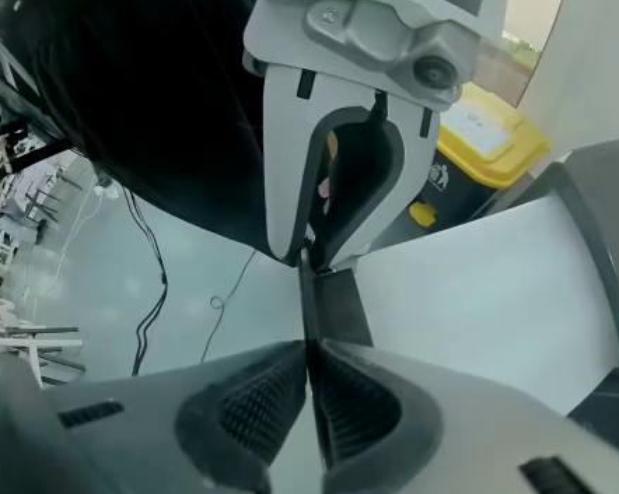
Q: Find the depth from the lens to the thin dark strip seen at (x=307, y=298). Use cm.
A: 12.7 centimetres
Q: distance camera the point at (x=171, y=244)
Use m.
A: 1.208 metres
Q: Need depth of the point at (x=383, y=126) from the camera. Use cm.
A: 9.0 centimetres
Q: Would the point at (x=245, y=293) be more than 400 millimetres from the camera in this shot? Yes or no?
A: Yes
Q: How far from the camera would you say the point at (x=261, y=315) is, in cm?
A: 96.7 centimetres
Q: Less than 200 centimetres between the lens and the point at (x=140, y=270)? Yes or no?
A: Yes
